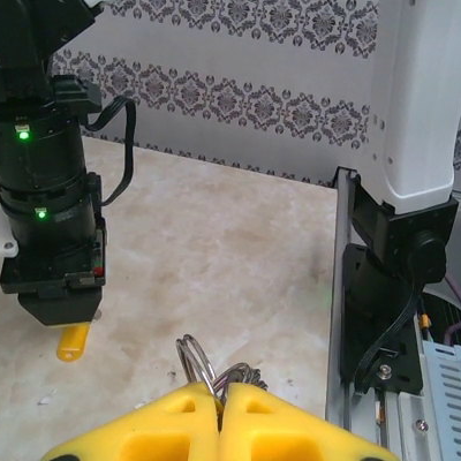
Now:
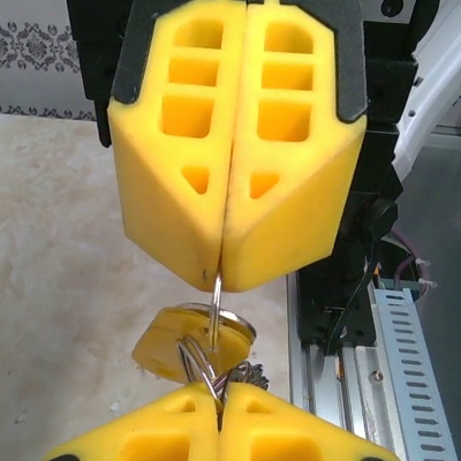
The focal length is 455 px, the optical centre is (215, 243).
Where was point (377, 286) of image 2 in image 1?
[426, 338]
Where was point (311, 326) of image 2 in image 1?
[354, 363]
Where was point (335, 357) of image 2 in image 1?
[376, 401]
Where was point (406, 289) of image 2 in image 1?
[457, 346]
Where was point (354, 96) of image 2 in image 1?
moved
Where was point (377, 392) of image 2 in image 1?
[421, 443]
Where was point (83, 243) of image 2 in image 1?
[133, 252]
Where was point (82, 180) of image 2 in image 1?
[141, 198]
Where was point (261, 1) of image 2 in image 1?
out of view
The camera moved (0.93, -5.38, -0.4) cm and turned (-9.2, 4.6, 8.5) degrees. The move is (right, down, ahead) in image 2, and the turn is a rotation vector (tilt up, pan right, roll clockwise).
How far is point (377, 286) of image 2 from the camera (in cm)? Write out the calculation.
In image 1: (426, 338)
Lens distortion: small
Corrected for the turn = (426, 338) rotated by (9.2, -4.6, -8.5) degrees = (386, 234)
Disparity in y = 234 - 286 = -52 px
Pixels from centre = 234 - 243 = -9 px
Depth = (focal length * move down - pixels from centre * move ahead) / disparity = (455 * (-5.38) - (-9) * (-0.4)) / (-52) = (-2447.9 - 3.6) / (-52) = -2451.5 / (-52) = 47.1 cm
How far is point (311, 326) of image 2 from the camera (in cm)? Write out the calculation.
In image 1: (354, 363)
Lens distortion: small
Corrected for the turn = (354, 363) rotated by (9.2, -4.6, -8.5) degrees = (322, 268)
Disparity in y = 268 - 326 = -58 px
Pixels from centre = 268 - 243 = 25 px
Depth = (focal length * move down - pixels from centre * move ahead) / disparity = (455 * (-5.38) - 25 * (-0.4)) / (-58) = (-2447.9 - (-10)) / (-58) = -2437.9 / (-58) = 42.0 cm
